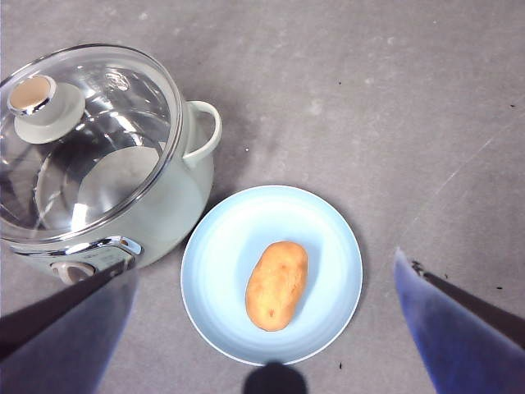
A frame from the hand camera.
> For a viewer looking at a mirror reflection of this photo, which item sits on the right-hand side, the potato or the lid?
the lid
> Leave the rightmost of the two items and take the other. Which one gets taken, the lid or the potato?
the lid
